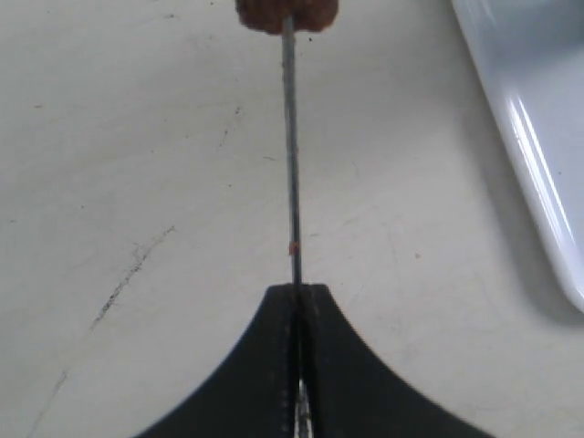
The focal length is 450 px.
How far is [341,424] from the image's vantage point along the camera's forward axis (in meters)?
0.060

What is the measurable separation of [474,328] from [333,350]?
173 mm

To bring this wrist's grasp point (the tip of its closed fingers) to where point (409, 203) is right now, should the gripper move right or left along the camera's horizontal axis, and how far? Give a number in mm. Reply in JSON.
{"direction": "right", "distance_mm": 59}

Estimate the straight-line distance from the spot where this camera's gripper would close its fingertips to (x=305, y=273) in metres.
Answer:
0.112

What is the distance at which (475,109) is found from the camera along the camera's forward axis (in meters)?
0.232

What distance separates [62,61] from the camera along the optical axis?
0.774 feet

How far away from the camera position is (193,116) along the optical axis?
234mm

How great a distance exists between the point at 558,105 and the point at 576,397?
147 millimetres

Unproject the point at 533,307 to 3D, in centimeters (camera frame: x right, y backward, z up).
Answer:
(12.2, -22.9, -5.5)

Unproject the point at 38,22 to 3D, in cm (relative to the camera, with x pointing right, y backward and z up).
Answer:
(-13.1, -23.7, 9.2)

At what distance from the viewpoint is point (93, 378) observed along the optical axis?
0.759 feet

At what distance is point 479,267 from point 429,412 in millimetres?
184

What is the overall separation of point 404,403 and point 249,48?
0.204 m

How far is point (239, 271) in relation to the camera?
0.759ft

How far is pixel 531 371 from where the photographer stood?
0.228 meters

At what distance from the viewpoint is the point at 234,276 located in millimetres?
231

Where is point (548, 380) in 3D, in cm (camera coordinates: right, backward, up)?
(13.0, -22.8, -9.1)

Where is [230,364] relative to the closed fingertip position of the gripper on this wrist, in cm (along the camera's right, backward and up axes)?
(-1.2, 4.0, 0.3)

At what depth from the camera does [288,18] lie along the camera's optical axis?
3.71 inches

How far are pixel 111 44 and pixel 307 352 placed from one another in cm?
20.5

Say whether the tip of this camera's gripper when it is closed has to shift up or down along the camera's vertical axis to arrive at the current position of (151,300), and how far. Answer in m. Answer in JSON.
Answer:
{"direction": "down", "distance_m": 0.021}

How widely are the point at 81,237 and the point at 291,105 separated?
128mm
